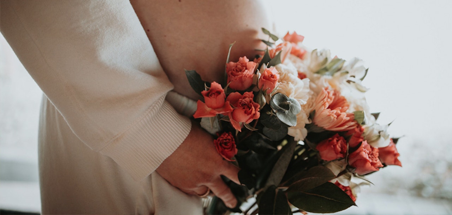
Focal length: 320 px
Q: How far is the ribbed sweater cuff at (149, 140) to the red rose at (213, 103)?
A: 11.3cm.
Q: Need depth of the red rose at (213, 103) from the camera.
A: 37.6cm.
Q: I want to know how far the white flower at (377, 135) is from the green leaf at (322, 199).
A: 11.7cm.
Q: The surface at (88, 132) from the surface at (368, 135), distance?
A: 36.8cm.
Q: What is the distance between the surface at (168, 149) and the surface at (77, 116), measured point to point?
A: 12.1cm.
Q: What depth does the camera see the ribbed sweater cuff at (149, 140) at?
A: 43.0cm.
Q: Is the green leaf at (322, 199) at less than 18cm from the camera? Write 1 for yes and 0 for no.
A: 0
